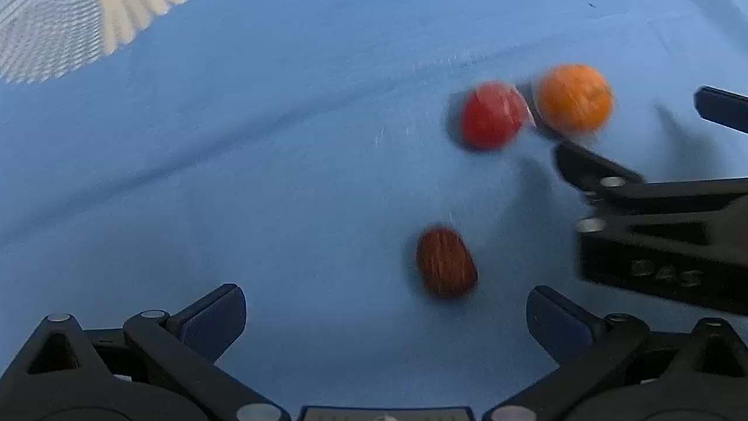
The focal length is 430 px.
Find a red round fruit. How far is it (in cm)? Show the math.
Pixel: (491, 123)
Opposite edges: (464, 144), (517, 91)
Size in the image = √((517 − 464)² + (144 − 91)²) = 75 px
True size ≈ 3.6 cm
Distance = focal length × true size ÷ size in the image = 430 × 3.6 ÷ 75 = 20.6 cm
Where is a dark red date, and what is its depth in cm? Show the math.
Pixel: (446, 270)
Opposite edges: (428, 228), (459, 298)
Size in the image = √((459 − 428)² + (298 − 228)²) = 77 px
True size ≈ 3.1 cm
Distance = focal length × true size ÷ size in the image = 430 × 3.1 ÷ 77 = 17.3 cm
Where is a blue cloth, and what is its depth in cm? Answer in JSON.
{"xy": [227, 145], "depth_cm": 20.0}
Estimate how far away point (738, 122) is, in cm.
17.8
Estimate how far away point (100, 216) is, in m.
0.182
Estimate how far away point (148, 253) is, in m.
0.176
